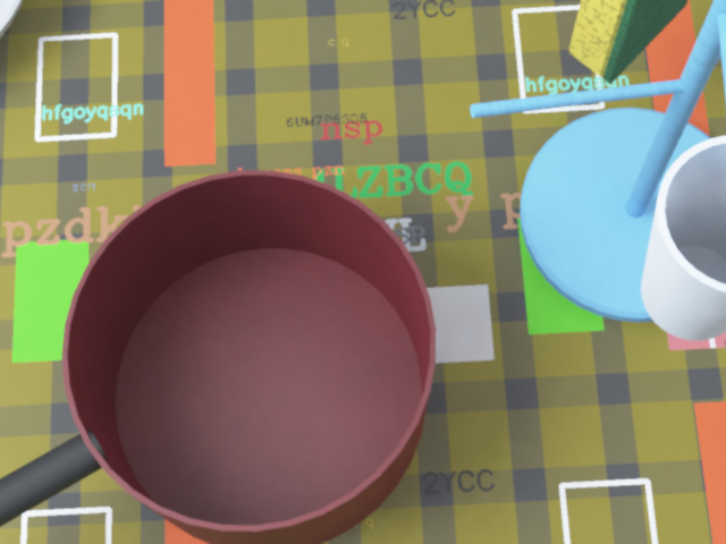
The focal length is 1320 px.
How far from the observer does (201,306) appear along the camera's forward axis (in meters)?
0.826

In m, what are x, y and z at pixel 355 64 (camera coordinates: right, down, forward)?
(-0.005, -0.139, 0.884)

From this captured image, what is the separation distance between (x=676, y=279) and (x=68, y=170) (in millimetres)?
468

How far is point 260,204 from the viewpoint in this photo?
0.772 meters

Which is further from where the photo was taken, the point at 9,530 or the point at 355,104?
the point at 355,104

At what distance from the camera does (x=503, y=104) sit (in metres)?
0.644

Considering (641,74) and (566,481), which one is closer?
(566,481)

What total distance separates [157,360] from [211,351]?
0.034 m

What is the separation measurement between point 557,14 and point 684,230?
0.337 metres

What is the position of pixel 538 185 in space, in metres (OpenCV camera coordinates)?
(0.111, -0.055, 0.836)

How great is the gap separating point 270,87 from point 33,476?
12.75 inches

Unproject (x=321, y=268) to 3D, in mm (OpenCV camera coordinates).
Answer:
(-26, -2, 833)

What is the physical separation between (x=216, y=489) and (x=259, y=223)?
0.161m

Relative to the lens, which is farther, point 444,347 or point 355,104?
point 355,104

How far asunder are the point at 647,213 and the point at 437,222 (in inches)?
5.18

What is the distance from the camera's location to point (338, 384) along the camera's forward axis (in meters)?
0.807

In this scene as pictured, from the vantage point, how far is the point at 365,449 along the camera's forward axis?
2.605 ft

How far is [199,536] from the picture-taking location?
751 mm

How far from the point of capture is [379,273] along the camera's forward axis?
0.796 meters

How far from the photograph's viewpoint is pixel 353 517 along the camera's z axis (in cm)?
74.2

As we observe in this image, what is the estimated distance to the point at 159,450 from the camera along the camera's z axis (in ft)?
2.615
